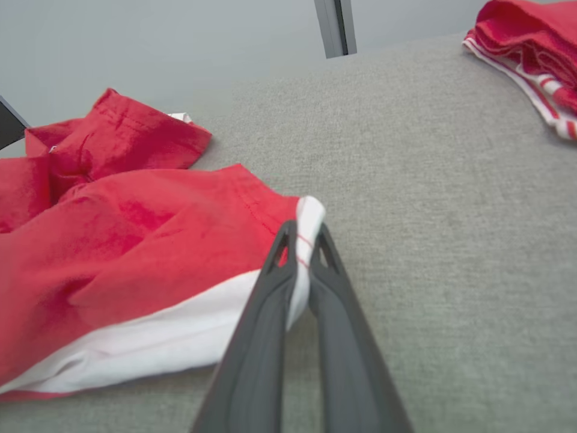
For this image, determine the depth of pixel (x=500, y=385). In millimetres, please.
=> Depth: 91 millimetres.
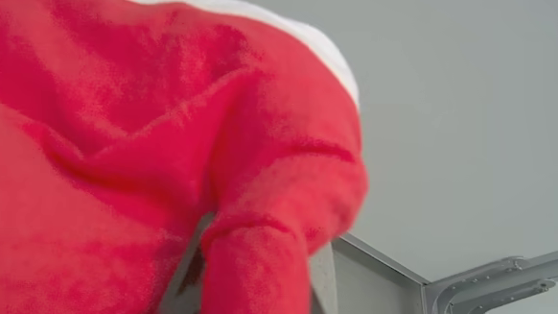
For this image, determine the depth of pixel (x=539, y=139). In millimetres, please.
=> Depth: 558 millimetres.
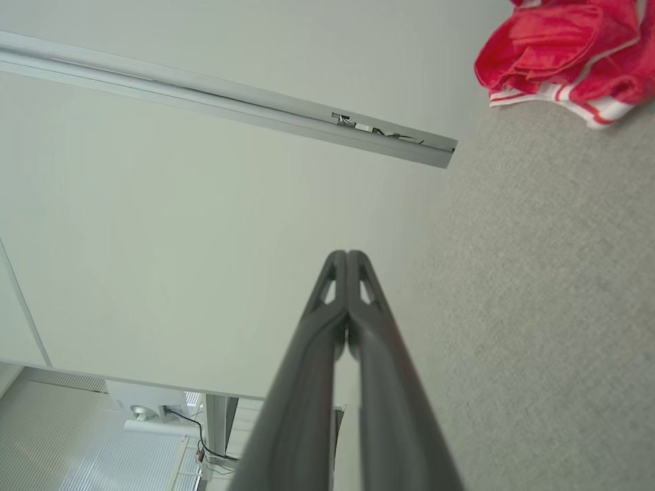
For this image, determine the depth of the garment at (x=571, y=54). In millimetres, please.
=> Depth: 163 millimetres.
